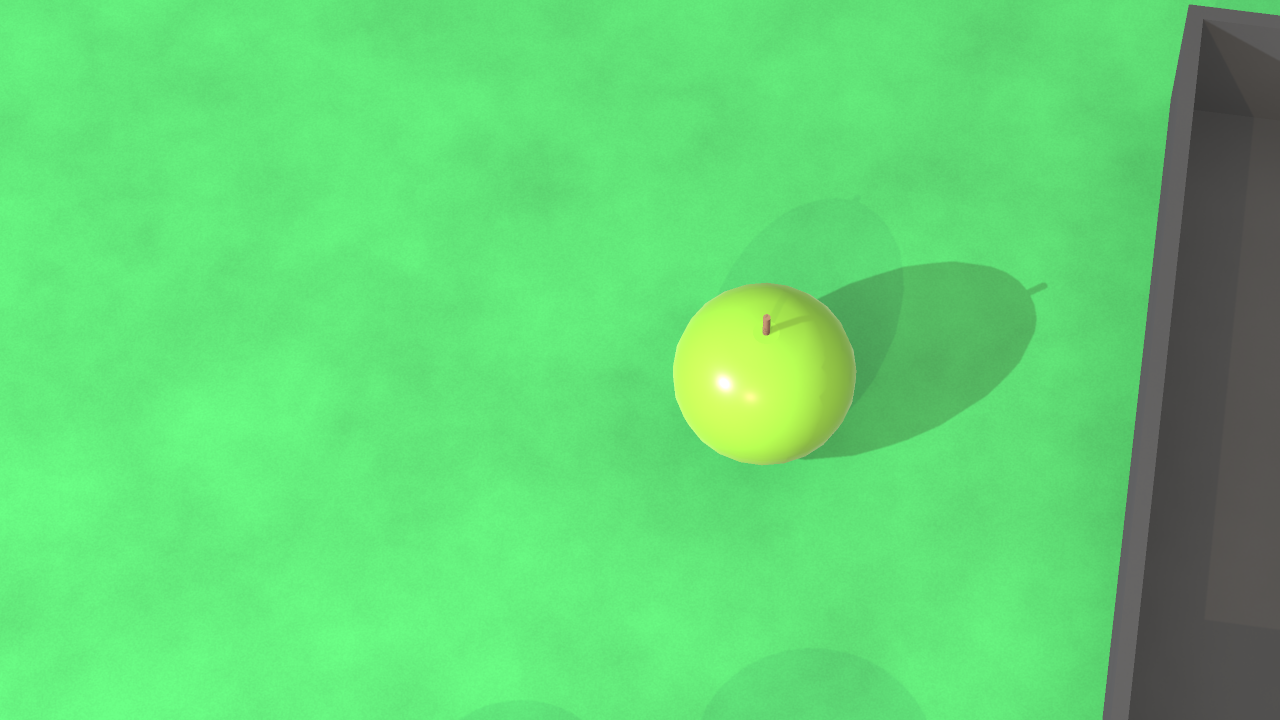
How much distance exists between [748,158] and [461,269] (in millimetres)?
112

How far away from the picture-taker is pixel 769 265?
1.510m

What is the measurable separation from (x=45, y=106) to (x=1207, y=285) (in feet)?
1.382

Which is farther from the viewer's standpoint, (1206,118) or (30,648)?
(1206,118)

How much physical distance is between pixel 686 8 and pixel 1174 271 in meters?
0.228

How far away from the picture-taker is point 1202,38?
1.497m

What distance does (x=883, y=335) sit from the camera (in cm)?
149.6

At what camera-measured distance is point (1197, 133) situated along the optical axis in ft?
5.027

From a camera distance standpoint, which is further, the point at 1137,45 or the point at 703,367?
the point at 1137,45

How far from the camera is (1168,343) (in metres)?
1.490

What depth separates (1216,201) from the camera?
4.982 feet

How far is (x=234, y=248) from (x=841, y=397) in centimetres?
23.0

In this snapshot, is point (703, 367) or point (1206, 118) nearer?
point (703, 367)

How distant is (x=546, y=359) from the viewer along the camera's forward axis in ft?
4.895

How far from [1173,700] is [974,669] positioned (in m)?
0.067

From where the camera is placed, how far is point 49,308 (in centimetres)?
150.3

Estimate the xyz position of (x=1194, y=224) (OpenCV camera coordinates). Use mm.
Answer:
(196, -48, 1514)

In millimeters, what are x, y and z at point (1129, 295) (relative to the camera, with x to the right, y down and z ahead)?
(172, -23, 1503)

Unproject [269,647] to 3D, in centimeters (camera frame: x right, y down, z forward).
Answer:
(-12.5, 9.7, 143.9)

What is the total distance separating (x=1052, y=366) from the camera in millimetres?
1490

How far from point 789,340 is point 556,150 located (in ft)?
0.485
